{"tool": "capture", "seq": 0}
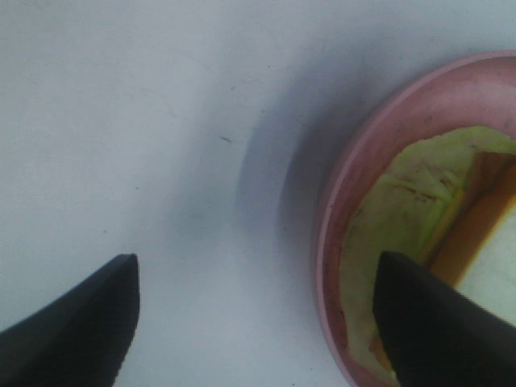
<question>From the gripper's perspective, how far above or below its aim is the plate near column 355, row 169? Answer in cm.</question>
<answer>0.1 up</answer>
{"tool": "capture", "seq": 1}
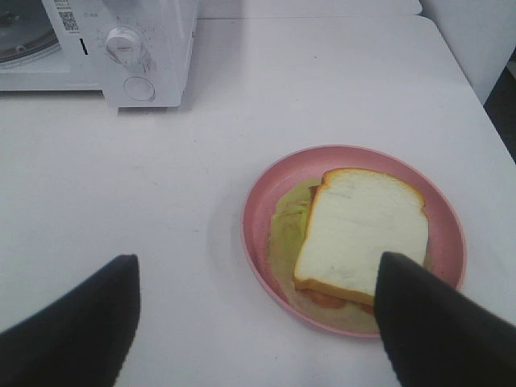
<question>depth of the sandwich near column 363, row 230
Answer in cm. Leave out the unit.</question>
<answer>35.7</answer>
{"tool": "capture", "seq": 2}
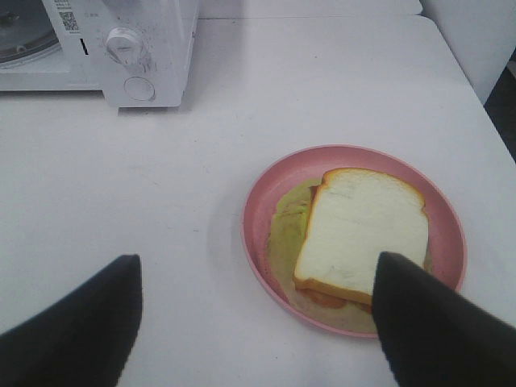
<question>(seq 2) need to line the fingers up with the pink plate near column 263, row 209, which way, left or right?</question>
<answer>right</answer>
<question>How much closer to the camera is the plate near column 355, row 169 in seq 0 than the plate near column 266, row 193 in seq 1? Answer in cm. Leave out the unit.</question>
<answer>21.5</answer>
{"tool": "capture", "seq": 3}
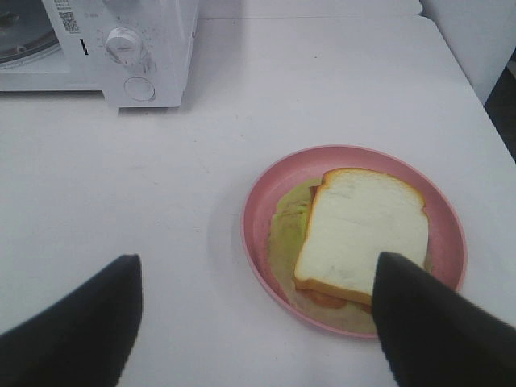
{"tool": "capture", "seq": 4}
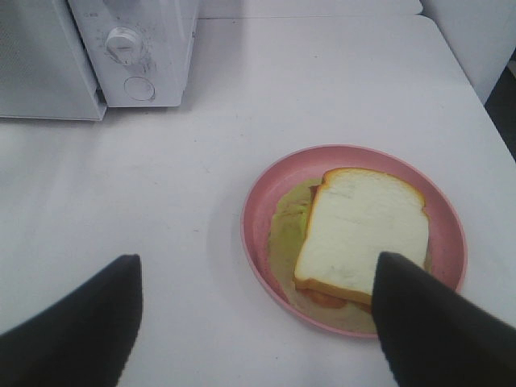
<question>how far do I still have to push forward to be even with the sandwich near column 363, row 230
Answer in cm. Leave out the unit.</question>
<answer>21.3</answer>
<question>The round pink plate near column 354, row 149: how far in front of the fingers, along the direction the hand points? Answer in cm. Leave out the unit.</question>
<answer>32.5</answer>
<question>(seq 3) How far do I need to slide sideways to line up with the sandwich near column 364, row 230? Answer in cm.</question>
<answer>9.9 right</answer>
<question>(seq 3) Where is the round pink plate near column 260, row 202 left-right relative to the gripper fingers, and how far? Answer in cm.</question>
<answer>0.9 right</answer>
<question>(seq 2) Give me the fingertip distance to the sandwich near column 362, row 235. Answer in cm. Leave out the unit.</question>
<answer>25.3</answer>
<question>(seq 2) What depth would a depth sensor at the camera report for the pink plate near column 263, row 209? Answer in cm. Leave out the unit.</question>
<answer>41.7</answer>
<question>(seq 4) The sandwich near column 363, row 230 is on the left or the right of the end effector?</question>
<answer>right</answer>
